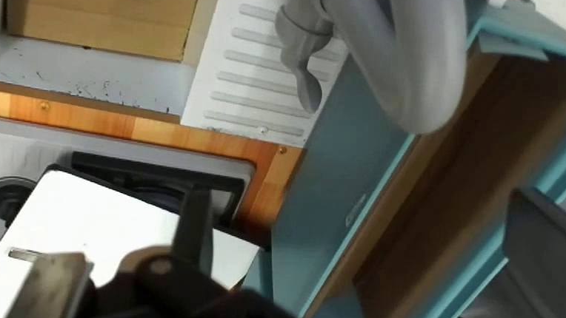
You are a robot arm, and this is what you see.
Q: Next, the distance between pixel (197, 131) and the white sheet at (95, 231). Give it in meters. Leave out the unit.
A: 0.119
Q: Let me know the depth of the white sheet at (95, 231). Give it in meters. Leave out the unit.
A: 0.451
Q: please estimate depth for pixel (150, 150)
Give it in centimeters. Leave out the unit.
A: 45.4
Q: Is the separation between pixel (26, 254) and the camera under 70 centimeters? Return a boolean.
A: True
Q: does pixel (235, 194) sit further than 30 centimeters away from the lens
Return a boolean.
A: True
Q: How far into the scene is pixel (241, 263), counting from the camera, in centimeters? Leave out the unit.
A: 52.2
